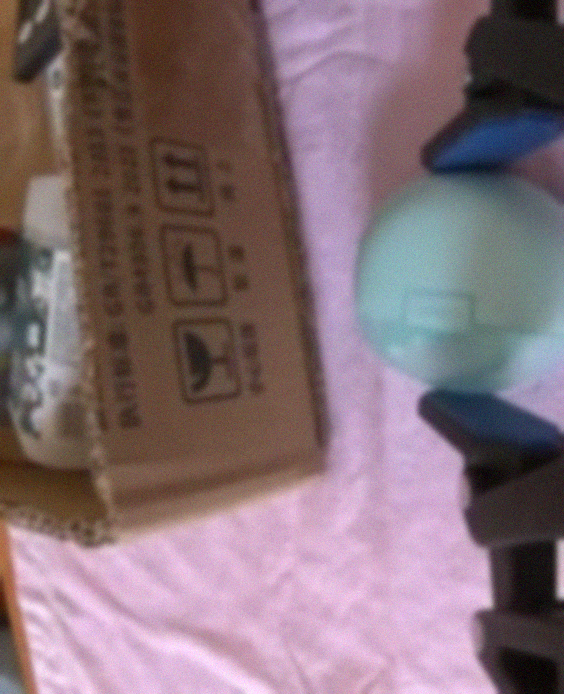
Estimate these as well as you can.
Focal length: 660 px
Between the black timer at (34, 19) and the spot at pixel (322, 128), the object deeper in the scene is the black timer at (34, 19).
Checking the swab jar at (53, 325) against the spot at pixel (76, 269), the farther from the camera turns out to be the swab jar at (53, 325).
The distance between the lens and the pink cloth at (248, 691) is 0.225 m.
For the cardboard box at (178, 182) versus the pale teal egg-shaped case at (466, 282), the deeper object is the cardboard box.
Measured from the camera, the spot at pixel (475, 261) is 0.128 m away.
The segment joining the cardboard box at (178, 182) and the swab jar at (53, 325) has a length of 0.051 m.
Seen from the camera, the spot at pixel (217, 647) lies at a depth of 0.236 m.
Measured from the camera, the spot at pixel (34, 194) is 0.194 m away.
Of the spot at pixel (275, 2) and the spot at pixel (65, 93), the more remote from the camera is the spot at pixel (275, 2).
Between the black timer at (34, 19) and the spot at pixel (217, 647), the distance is 0.270 m.
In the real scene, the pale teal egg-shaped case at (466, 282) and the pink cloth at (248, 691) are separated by 0.179 m, point to point.
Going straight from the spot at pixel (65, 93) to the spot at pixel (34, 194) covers 0.055 m.
